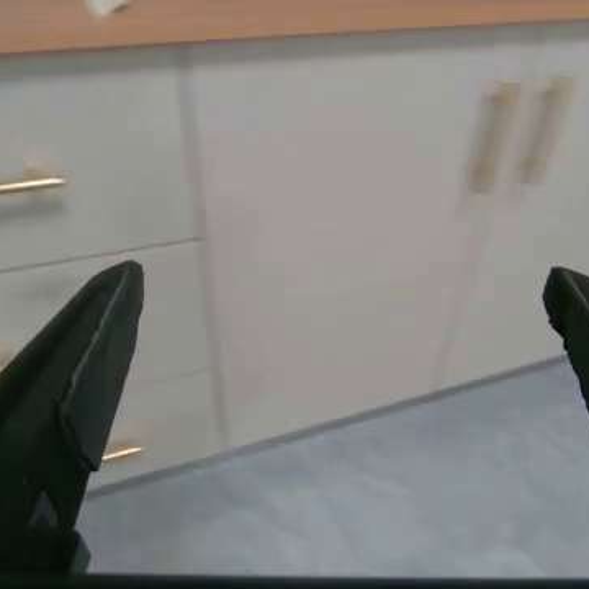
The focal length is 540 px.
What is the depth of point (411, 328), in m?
0.849
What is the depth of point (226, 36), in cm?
43.6
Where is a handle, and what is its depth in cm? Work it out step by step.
Pixel: (560, 89)
Edges: (526, 182), (564, 74)
Apparent span = √((564 - 526)² + (182 - 74)²) = 114 px
Physical span ≈ 13.8 cm
Distance = focal length × physical span / apparent span = 540 × 13.8 / 114 = 65.4 cm
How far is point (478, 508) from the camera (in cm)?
96.4
